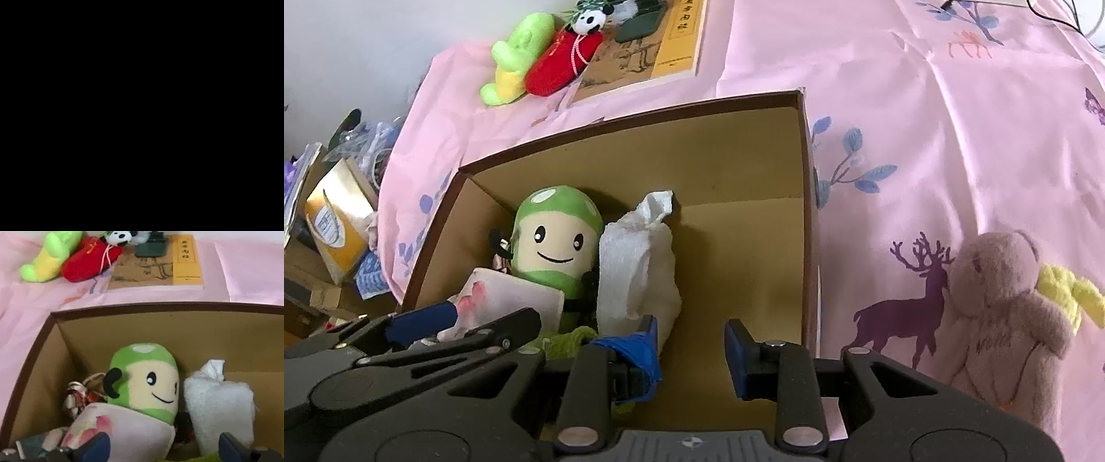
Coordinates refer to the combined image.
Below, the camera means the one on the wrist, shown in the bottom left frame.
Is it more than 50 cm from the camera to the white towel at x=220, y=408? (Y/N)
N

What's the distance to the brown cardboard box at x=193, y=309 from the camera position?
From the look of it, the brown cardboard box at x=193, y=309 is 25.4 cm from the camera.

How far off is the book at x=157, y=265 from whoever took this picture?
In this image, the depth of the book at x=157, y=265 is roughly 51.0 cm.

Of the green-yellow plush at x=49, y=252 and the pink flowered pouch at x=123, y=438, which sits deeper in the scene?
Seen from the camera, of the green-yellow plush at x=49, y=252 and the pink flowered pouch at x=123, y=438 the further one is the green-yellow plush.

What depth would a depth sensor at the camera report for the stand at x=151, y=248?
The distance between the lens and the stand at x=151, y=248 is 56.3 cm.

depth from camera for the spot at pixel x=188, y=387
From the lens, the spot at pixel x=188, y=387 is about 26.2 cm away.

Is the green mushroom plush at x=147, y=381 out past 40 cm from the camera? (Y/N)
N

